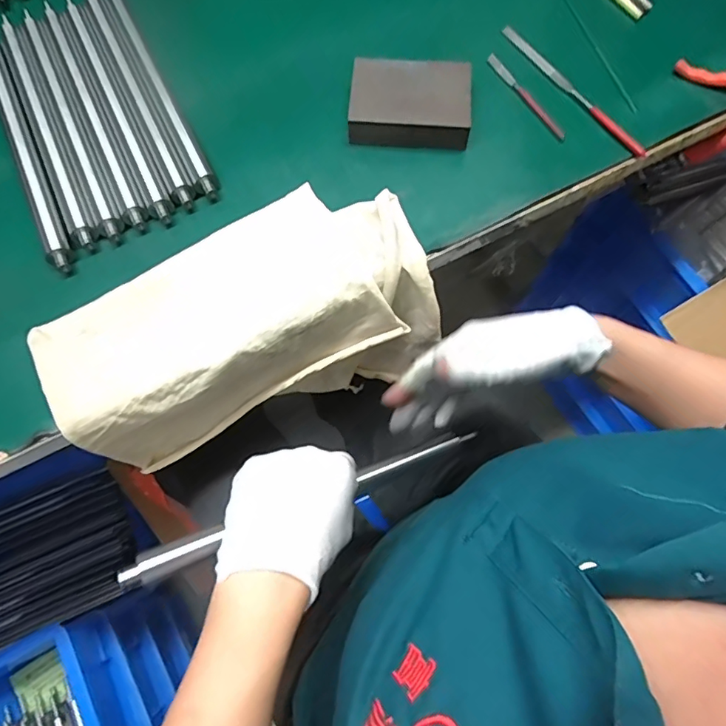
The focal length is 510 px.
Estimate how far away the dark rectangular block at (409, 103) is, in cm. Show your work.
Edge pixels: (348, 103), (471, 103)
Physical size ≈ 10.2 cm
Size in the image = 471 - 348 = 123 px
Distance from the camera = focal length × physical size / size in the image = 510 × 10.2 / 123 = 42.3 cm
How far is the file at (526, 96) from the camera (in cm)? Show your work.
Edge pixels: (488, 56), (563, 141)
Physical size ≈ 9.7 cm
Size in the image = √((563 - 488)² + (141 - 56)²) = 113 px
Distance from the camera = focal length × physical size / size in the image = 510 × 9.7 / 113 = 43.8 cm
